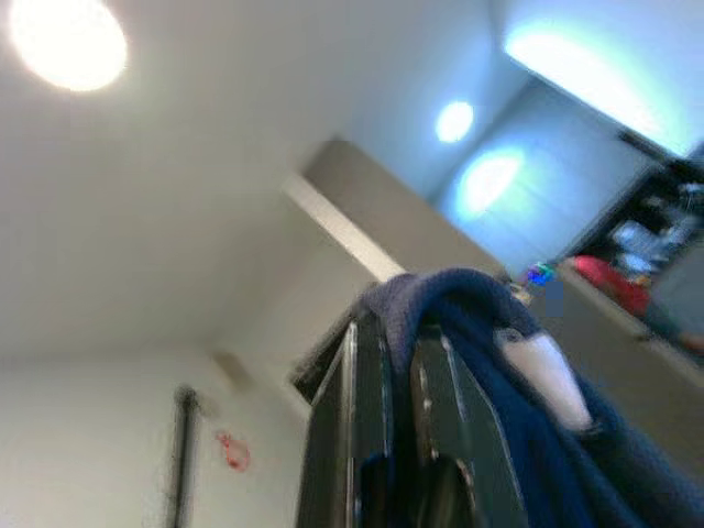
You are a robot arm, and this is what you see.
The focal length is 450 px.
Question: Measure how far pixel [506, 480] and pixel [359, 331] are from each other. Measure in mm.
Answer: 36 mm.

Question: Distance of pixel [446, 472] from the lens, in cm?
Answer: 6.5 cm.

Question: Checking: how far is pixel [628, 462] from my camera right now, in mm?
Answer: 101 mm.

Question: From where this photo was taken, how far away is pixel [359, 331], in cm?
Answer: 8.7 cm.

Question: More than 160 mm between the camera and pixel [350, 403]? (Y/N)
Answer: N.

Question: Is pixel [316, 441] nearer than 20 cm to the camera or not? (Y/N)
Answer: Y.

